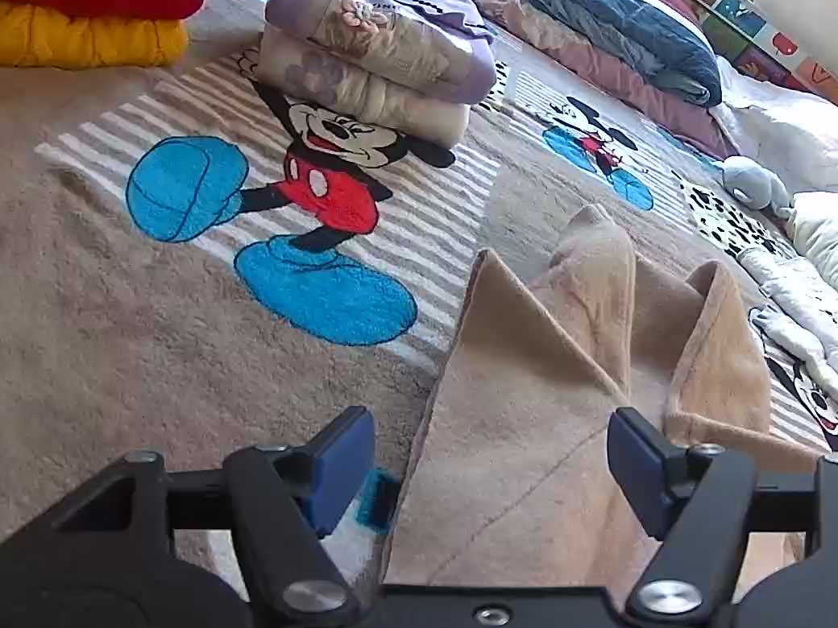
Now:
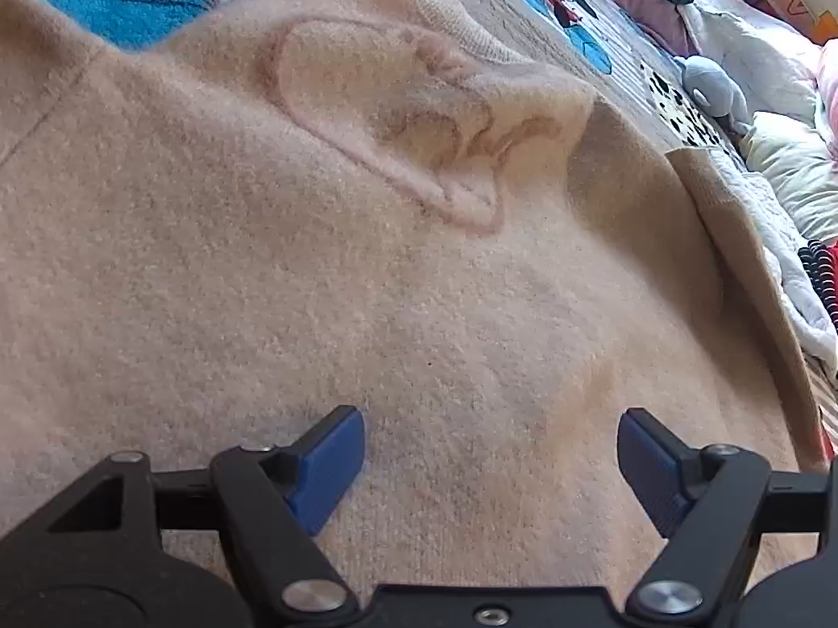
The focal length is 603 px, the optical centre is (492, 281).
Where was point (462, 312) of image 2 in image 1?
[553, 443]
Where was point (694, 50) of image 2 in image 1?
[731, 147]
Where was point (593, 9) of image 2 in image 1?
[632, 140]
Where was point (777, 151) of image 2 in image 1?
[818, 229]
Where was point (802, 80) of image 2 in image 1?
[833, 152]
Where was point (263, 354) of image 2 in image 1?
[448, 483]
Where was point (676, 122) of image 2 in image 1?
[717, 232]
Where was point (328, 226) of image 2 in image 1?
[468, 406]
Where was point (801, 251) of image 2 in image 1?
out of view
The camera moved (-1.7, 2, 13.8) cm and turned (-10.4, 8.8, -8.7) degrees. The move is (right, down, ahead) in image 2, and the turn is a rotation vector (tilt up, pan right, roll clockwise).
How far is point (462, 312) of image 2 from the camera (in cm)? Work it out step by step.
Match in image 1: (553, 443)
Lens distortion: small
Without the rotation = (553, 443) rotated by (10.4, -8.8, 8.7) degrees = (444, 330)
Disparity in x = 444 - 462 = -18 px
Pixels from centre = 444 - 492 = -48 px
Depth = (focal length · move right - pixels from centre · move ahead) / disparity = (603 · (-1.7) - (-48) · 13.8) / (-18) = (-1025.1 - (-662.4)) / (-18) = -362.7 / (-18) = 20.1 cm
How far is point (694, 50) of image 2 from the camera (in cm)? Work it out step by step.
Match in image 1: (731, 147)
Lens distortion: too large to triangulate
Depth ≈ 121.2 cm
